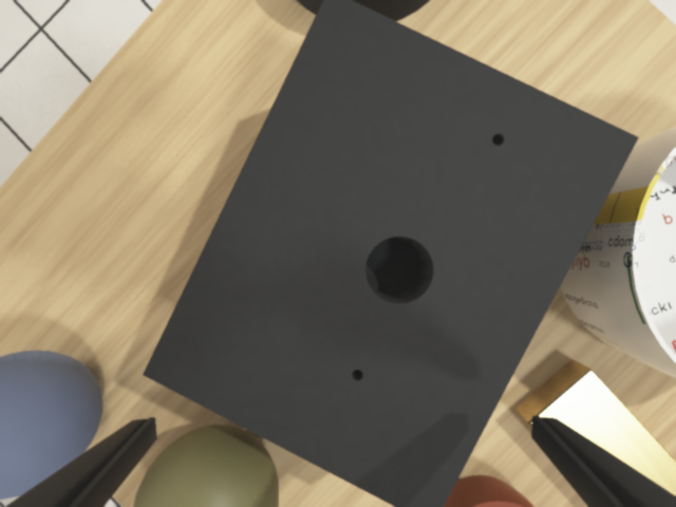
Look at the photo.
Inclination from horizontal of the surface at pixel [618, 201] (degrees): 89
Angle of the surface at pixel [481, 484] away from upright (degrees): 10
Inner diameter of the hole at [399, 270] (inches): 1
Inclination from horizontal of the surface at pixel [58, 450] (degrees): 64
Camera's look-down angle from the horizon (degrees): 87
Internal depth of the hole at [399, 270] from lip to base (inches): 1
